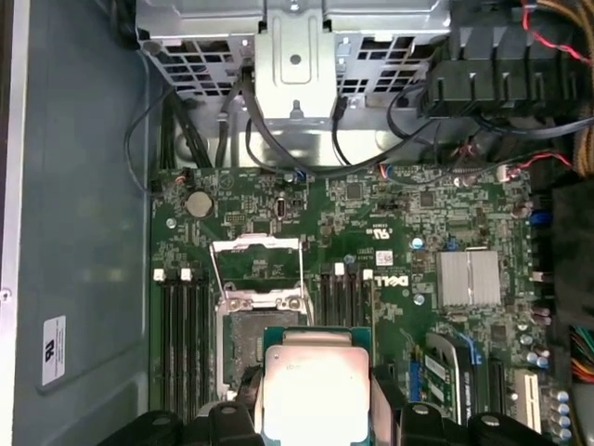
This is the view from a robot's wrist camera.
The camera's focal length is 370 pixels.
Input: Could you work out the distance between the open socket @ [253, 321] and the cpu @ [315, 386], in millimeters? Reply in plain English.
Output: Going straight from the open socket @ [253, 321] to the cpu @ [315, 386] covers 143mm.
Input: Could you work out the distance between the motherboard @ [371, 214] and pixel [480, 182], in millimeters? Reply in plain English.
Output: Going straight from the motherboard @ [371, 214] to pixel [480, 182] covers 92mm.
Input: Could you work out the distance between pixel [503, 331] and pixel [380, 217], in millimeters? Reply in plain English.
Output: Going straight from pixel [503, 331] to pixel [380, 217] covers 130mm.
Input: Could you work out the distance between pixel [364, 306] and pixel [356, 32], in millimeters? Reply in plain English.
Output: Going straight from pixel [364, 306] to pixel [356, 32] covers 190mm.
